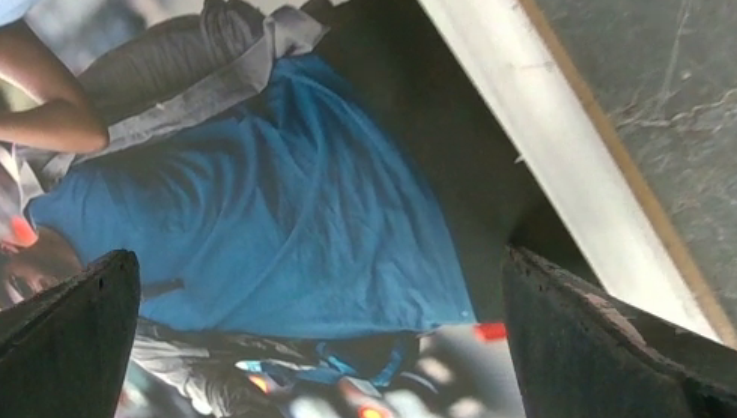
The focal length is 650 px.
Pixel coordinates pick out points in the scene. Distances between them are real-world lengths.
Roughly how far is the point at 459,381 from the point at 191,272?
0.278ft

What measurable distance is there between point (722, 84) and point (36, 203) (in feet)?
0.63

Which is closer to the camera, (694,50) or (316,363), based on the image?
(694,50)

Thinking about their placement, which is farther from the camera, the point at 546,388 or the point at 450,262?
the point at 450,262

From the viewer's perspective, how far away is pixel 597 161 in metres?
0.14

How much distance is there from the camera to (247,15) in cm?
14.4

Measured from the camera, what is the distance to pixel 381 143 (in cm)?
15.2

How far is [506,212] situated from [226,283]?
88 mm

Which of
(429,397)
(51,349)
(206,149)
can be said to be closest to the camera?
(51,349)

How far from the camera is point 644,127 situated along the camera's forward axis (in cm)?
13.1

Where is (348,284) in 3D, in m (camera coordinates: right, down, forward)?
(-0.006, 0.020, 0.177)

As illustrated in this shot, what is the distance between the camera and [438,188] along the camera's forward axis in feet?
0.50

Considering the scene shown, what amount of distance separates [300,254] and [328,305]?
0.058 feet

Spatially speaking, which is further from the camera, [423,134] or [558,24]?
[423,134]

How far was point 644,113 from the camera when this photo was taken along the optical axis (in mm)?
129

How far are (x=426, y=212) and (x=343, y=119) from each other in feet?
0.10

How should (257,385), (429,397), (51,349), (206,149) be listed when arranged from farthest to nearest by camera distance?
(257,385)
(429,397)
(206,149)
(51,349)

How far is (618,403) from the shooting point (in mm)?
93

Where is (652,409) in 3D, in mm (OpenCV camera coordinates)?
(35, 25, 85)

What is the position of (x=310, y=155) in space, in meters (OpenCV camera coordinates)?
(-0.014, -0.013, 0.159)

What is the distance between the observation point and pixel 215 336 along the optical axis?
20.9cm

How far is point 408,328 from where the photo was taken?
178mm
